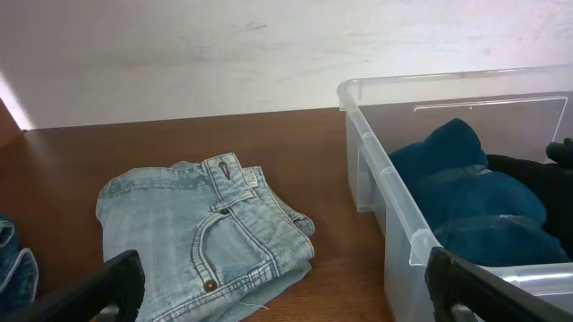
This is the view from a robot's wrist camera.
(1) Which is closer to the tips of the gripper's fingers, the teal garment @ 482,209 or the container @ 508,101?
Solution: the teal garment
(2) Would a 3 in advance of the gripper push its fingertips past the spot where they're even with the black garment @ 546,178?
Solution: no
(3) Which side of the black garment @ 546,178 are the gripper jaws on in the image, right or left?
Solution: left
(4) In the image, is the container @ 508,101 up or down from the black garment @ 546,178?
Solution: up
